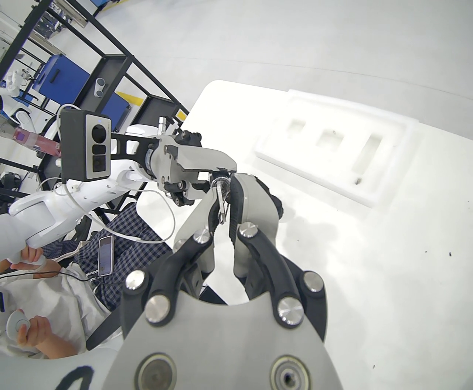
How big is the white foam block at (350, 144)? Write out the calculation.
True size ~ 29.6 cm
Endpoints: (280, 113), (395, 164)
Size in pixels = sqrt((395 - 280)**2 + (164 - 113)**2) = 126 px
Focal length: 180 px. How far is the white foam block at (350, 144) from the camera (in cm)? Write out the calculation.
Distance = focal length * true size / size in pixels = 180 * 29.6 / 126 = 42.3 cm
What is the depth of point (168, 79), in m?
1.828
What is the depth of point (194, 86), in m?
1.620
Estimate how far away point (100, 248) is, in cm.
72.4
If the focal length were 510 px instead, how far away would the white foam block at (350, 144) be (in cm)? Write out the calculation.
Distance = focal length * true size / size in pixels = 510 * 29.6 / 126 = 119.8 cm
